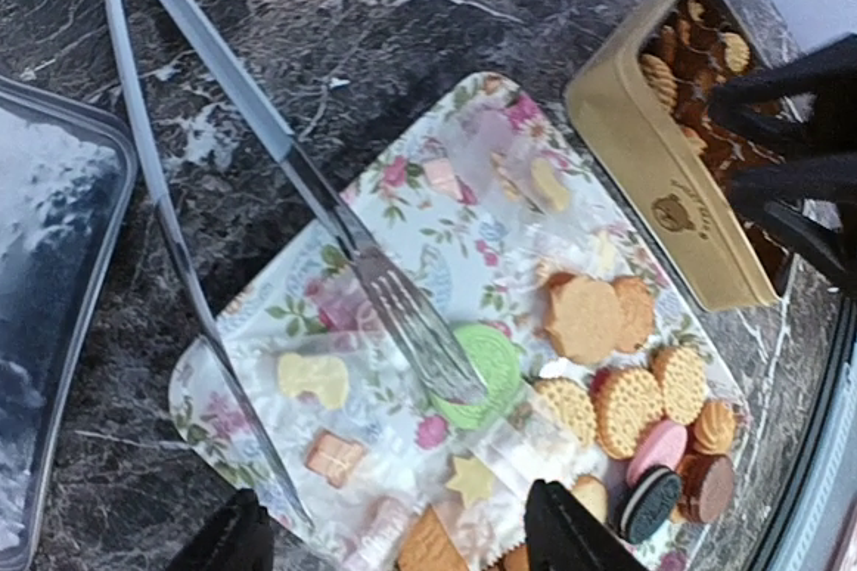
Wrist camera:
For the silvery lid to line up with the gripper, a person would need to move it in this view to the right.
Relative to the square flower-patterned plate located at 446,241, the silvery lid located at 33,167 is, in the camera's directions, 0.16 meters left, 0.03 meters up and 0.06 meters back.
In distance from the camera, the tan round cookie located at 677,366 compared with the silvery lid is farther.
With the tan round cookie as the reference, the silvery lid lies to the left in the picture.
The answer for where the gold tin located at 615,111 is vertically in the image relative to the tan round cookie is up.
toward the silvery lid, the camera-relative depth direction for the gold tin located at 615,111: closer
Relative to the gold tin located at 615,111, the square flower-patterned plate located at 446,241 is on the left in the image.
